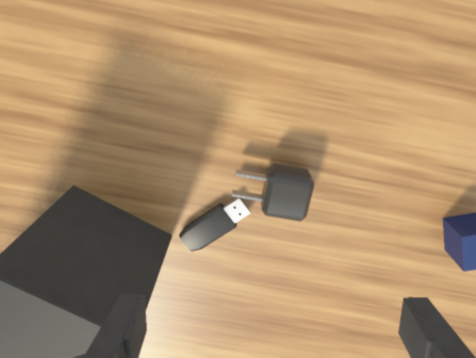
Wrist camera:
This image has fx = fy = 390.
The cube at x=473, y=241 left of the gripper? (Y/N)
Answer: N
What left-right shift would put the TCP in line with the USB stick? Use centimetres. No need to be exact.
Answer: From here, 3 centimetres to the left.
The gripper must shift which way to line up with the plug, left or right?
Answer: Confirmed: right.
